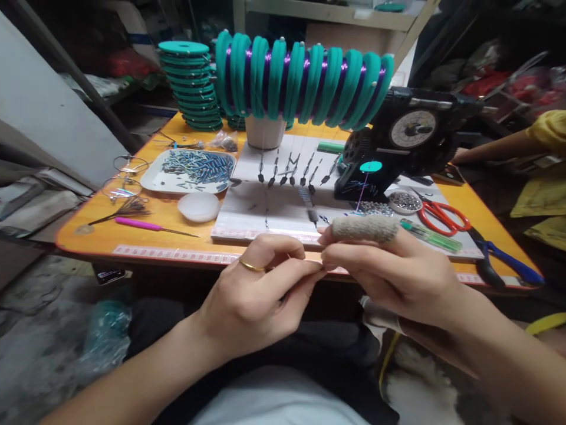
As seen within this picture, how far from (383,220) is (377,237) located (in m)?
0.01

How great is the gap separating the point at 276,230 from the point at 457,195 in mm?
406

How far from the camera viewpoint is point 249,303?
0.11 meters

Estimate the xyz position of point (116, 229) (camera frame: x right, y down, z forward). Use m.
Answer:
(-0.230, 0.031, 0.251)

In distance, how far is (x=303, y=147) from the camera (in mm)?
395

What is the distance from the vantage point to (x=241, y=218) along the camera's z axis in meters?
0.26

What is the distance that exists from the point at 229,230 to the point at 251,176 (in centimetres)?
14.0

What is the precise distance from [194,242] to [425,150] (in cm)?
33.4

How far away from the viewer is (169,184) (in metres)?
0.31

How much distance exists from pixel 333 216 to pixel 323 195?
57 millimetres

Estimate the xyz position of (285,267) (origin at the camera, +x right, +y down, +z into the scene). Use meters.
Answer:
(0.001, 0.050, 0.130)

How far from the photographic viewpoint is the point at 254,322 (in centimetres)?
11.4

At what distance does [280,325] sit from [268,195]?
0.22 metres

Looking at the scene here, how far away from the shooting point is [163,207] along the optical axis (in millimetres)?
277

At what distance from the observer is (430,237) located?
283mm

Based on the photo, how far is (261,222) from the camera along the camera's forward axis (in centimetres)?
26.5

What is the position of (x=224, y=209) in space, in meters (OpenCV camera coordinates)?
(-0.085, -0.006, 0.270)

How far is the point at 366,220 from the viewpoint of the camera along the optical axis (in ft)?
0.40
